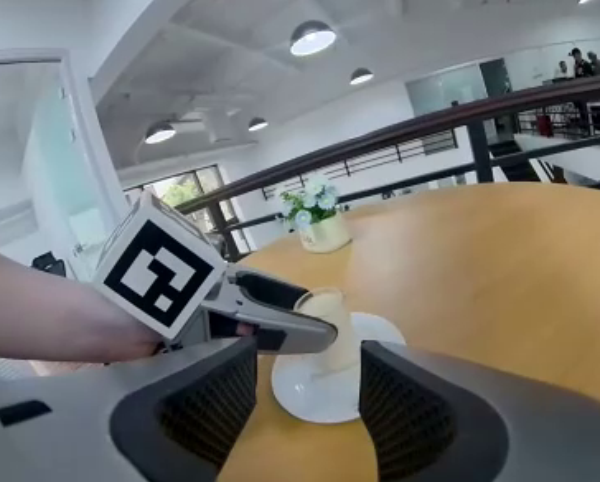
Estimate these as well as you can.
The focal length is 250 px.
How much more distant from the viewpoint is the surface at 317,43 than the cup @ 322,312? Reply in plain English. -> That's about 6.4 feet.
Distance, the cup @ 322,312 to the surface at 206,241? Reply in plain English. -> About 0.4 feet apart.
Camera distance of the surface at 485,18? Reply in plain English. -> Roughly 11.5 feet from the viewpoint.
So how far is the surface at 485,18 from the surface at 375,85? Reply in plain English. -> Straight line: 10.3 feet.
The surface at 112,344 — depth? Reply in plain English. -> It's 0.6 feet away.
What depth does the camera see the surface at 206,241 at? Reply in plain English. -> Depth: 0.5 feet.
